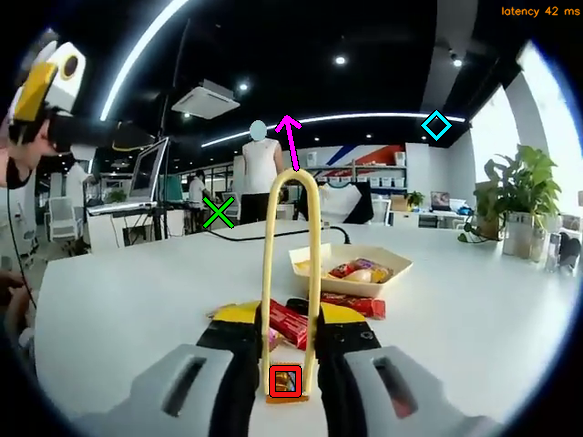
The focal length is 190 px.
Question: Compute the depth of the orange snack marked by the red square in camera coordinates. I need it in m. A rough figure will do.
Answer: 0.1

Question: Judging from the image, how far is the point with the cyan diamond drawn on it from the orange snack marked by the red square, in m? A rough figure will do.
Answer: 5.3

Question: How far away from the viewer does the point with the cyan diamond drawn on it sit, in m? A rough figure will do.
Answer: 3.2

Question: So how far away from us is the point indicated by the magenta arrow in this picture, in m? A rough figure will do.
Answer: 4.1

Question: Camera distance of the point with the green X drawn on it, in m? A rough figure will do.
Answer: 4.1

